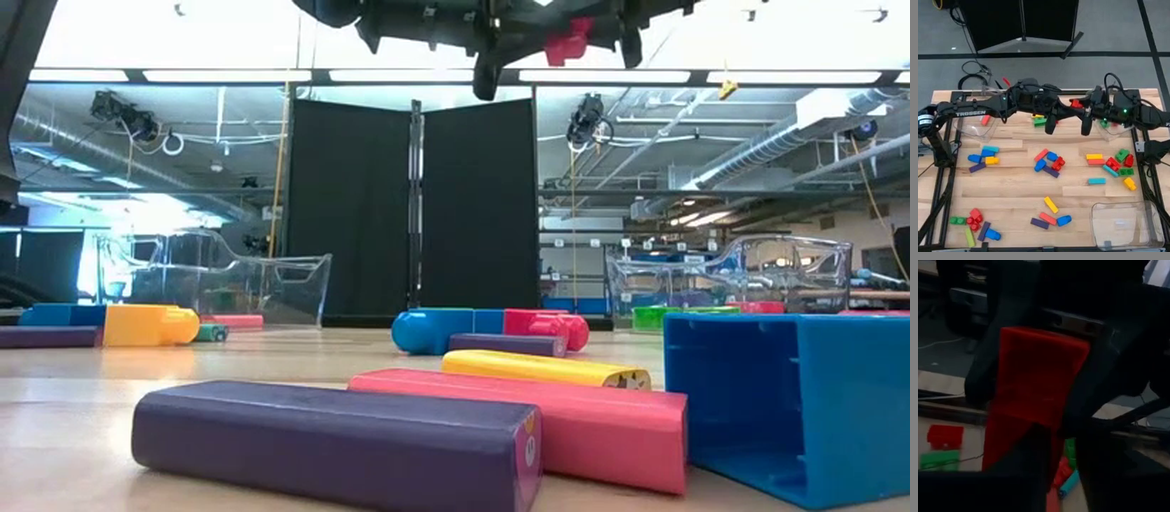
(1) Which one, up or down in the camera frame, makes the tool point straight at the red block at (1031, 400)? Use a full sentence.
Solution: Aiming the end effector at the red block at (1031, 400) requires, in the camera image, a move up.
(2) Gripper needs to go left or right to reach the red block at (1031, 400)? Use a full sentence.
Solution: Relative to my fingers, the red block at (1031, 400) is on my left.
